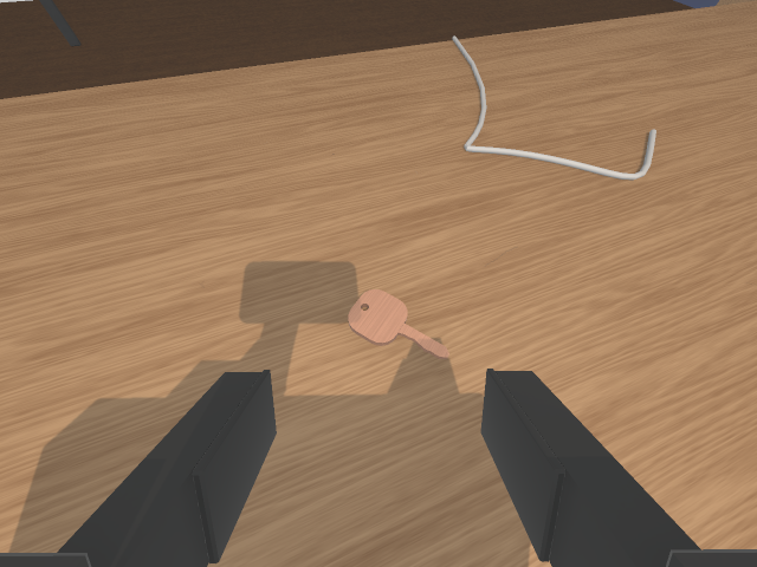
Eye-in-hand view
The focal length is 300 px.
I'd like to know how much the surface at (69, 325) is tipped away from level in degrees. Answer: 0°.
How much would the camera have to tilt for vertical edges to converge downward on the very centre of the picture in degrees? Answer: 33°.
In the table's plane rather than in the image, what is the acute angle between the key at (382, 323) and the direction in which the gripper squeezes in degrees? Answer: 32°.
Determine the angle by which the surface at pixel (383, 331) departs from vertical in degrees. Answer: 90°.
